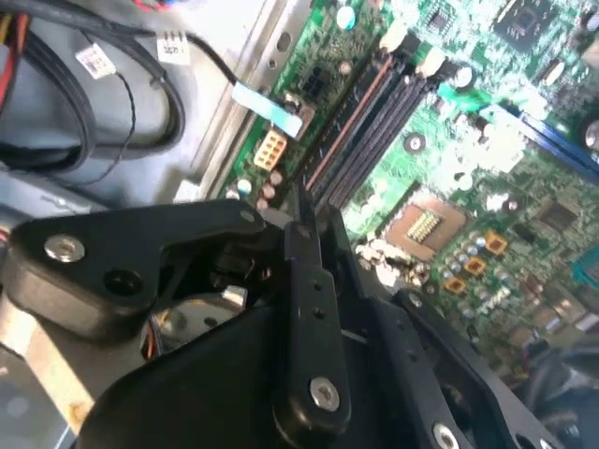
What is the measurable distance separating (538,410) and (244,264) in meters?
0.208

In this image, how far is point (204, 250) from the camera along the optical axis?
0.095m

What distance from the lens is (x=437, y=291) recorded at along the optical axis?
0.251 m

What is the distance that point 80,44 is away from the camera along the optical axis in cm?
18.3

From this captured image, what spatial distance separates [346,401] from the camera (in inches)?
2.46

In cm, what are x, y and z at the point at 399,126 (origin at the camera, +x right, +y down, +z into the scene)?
(5.1, -5.0, 18.9)

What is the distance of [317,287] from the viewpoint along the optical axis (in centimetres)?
9.1

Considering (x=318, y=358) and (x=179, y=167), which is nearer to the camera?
(x=318, y=358)

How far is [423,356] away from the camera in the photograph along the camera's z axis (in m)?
0.082

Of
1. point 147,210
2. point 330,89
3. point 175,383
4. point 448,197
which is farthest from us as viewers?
point 448,197

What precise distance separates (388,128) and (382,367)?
0.140 meters

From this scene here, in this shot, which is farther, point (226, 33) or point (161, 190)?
point (161, 190)

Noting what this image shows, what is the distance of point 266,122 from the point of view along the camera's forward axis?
0.192 metres

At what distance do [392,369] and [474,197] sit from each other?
17.0 cm

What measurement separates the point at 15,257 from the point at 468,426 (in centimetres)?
10.0

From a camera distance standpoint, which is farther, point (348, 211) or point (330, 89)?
point (348, 211)

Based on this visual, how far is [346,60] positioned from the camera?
17.6 centimetres

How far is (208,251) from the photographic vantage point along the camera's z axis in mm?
97

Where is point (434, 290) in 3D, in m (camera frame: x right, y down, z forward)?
(0.092, 0.045, 0.250)

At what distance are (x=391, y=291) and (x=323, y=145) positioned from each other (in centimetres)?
9.1

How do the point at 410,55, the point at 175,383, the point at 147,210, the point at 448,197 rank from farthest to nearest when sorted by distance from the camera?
1. the point at 448,197
2. the point at 410,55
3. the point at 147,210
4. the point at 175,383

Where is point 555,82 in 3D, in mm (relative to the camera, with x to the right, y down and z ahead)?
(128, -71, 183)

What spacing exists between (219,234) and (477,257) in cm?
19.3
